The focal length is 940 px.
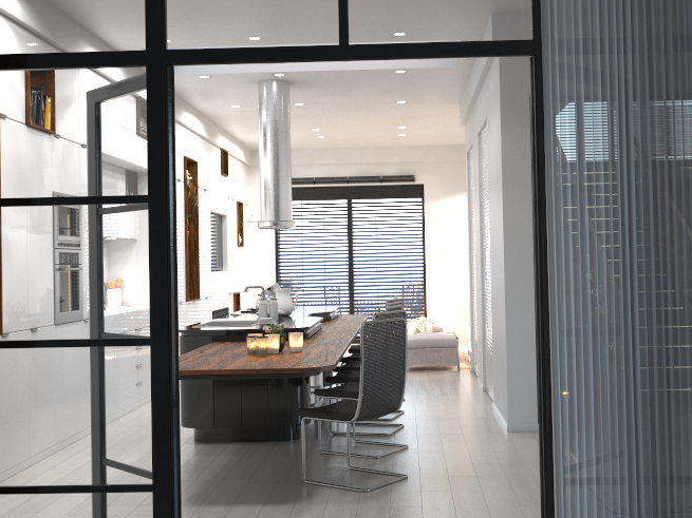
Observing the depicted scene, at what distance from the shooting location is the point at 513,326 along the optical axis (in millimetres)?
7447

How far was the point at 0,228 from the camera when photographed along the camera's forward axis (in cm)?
343

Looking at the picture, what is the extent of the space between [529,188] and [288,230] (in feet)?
29.7

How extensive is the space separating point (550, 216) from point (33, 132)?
1870 millimetres

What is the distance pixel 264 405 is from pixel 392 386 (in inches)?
63.4

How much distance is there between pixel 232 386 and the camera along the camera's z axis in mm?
7165

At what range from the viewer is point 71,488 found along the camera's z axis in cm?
341

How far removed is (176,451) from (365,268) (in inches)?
502

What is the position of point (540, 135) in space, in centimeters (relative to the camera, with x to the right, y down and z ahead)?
(69, -44, 330)

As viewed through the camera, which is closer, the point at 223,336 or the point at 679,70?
the point at 679,70

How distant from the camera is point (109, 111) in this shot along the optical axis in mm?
3409

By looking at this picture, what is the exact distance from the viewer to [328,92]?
424 inches

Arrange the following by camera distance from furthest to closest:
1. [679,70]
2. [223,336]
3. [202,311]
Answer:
[202,311], [223,336], [679,70]

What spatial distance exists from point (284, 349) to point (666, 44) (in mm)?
3864

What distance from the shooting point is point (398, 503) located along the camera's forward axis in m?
5.31

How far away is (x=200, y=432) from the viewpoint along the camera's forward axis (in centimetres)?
735

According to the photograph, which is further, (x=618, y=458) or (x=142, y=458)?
(x=142, y=458)

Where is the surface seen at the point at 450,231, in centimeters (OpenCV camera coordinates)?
(177, -47, 1582)

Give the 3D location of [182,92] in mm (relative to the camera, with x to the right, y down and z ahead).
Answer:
(-1850, -1890, 10637)

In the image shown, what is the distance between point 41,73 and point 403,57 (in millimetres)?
1310

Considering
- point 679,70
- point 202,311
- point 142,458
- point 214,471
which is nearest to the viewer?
point 679,70

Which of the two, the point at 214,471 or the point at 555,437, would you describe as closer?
the point at 555,437

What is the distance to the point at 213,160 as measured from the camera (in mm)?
13129
